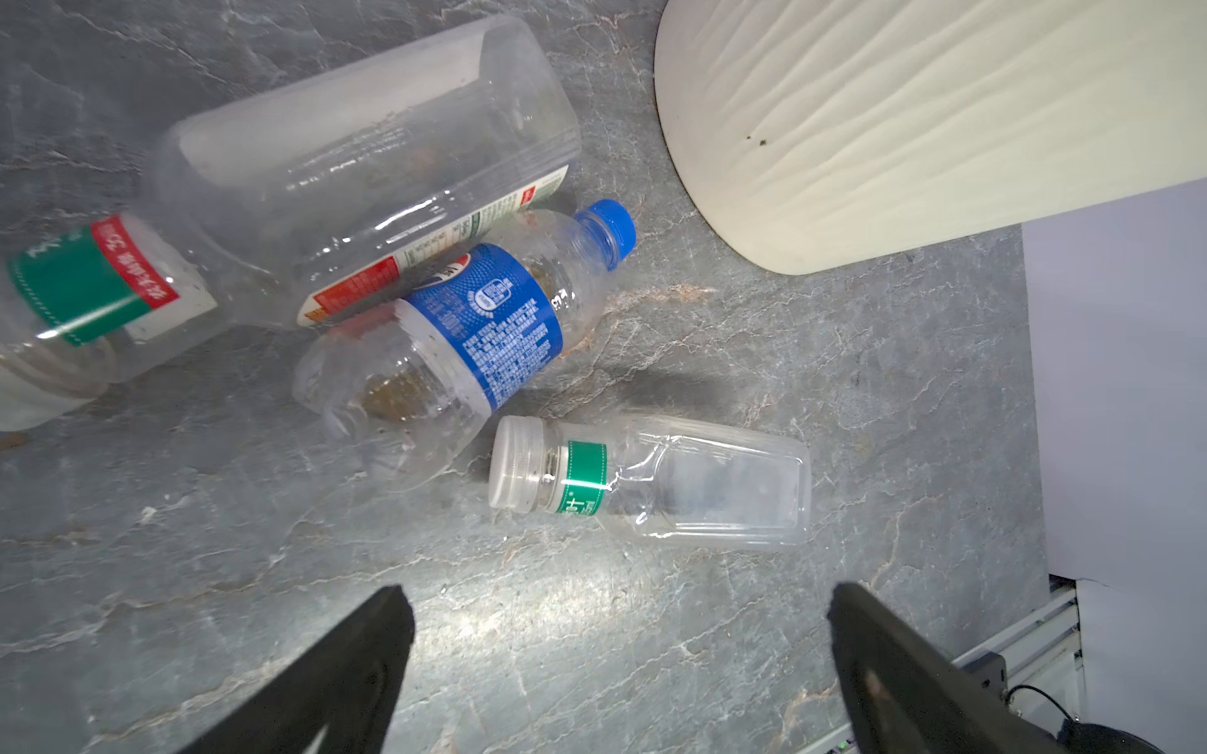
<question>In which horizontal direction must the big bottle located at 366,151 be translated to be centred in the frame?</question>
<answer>right</answer>
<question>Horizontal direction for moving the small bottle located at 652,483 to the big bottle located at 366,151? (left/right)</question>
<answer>left</answer>
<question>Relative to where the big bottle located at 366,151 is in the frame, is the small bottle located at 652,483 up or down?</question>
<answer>down</answer>
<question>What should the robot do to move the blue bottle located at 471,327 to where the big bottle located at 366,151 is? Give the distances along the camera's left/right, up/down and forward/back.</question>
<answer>31 mm to the left, then 54 mm up, then 13 mm back</answer>
